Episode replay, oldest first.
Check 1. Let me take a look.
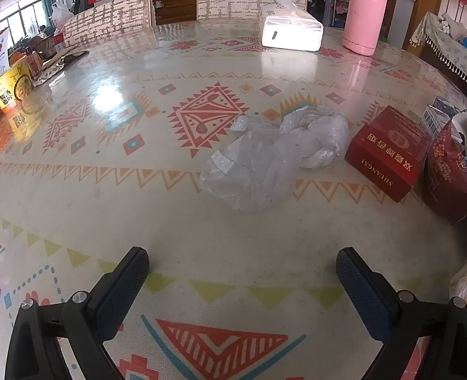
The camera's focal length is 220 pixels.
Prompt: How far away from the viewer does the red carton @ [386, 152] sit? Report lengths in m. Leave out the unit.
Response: 0.126

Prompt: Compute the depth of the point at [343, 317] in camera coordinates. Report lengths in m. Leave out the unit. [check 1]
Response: 0.093

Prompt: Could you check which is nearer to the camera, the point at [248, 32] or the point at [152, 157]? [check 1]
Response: point at [152, 157]

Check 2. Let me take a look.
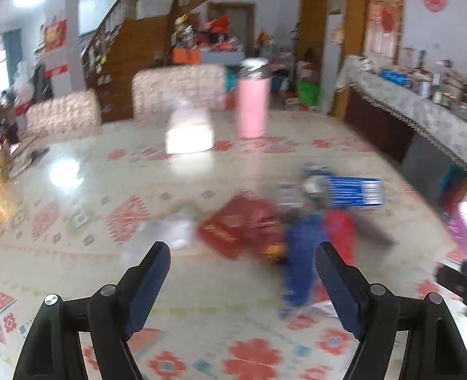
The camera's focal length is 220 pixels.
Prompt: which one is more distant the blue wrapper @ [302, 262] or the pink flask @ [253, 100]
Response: pink flask

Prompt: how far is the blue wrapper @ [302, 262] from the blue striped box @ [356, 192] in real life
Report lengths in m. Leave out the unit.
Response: 0.165

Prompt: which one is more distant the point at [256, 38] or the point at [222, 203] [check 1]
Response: point at [256, 38]

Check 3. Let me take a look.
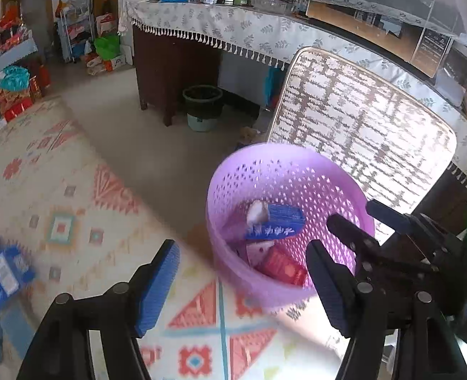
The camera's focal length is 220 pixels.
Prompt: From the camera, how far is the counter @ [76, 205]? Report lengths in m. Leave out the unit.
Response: 0.231

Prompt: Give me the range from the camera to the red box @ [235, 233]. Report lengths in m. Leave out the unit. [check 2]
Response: 0.265

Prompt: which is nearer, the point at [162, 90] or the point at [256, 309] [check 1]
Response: point at [256, 309]

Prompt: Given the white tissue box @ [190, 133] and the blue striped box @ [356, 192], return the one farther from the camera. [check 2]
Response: white tissue box

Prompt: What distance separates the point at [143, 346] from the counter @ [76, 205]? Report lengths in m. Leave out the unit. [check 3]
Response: 0.188

